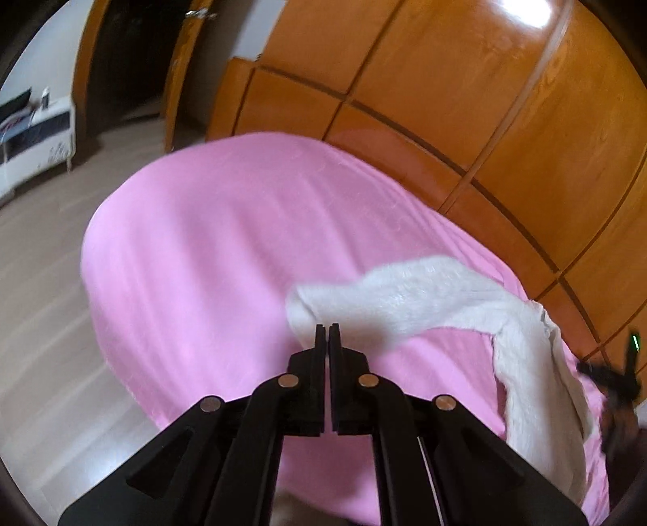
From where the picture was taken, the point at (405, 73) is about 39.6 centimetres away.
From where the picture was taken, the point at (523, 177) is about 39.7 centimetres away.
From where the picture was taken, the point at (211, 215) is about 26.1 centimetres away.
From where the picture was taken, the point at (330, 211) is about 35.9 centimetres away.
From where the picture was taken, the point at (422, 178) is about 53.6 centimetres away.
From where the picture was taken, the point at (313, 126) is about 57.8 centimetres away.
